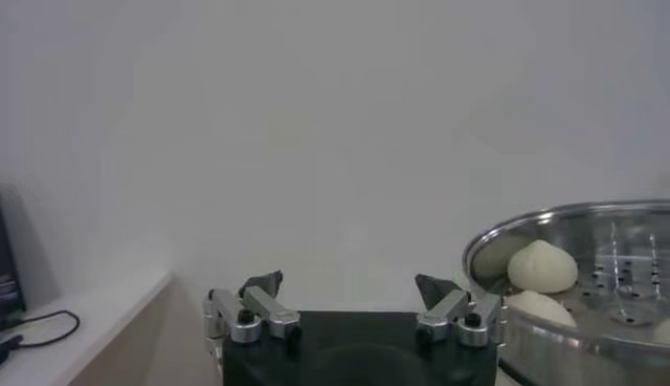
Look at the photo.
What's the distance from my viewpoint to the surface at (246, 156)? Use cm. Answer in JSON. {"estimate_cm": 61.9}
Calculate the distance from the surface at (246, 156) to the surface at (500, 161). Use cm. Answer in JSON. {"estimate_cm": 46.4}
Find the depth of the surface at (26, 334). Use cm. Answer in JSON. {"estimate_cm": 51.2}
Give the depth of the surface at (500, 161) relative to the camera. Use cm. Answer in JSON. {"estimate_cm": 63.0}
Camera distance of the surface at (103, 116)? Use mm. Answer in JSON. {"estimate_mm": 599}
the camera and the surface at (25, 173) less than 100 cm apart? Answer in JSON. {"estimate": true}
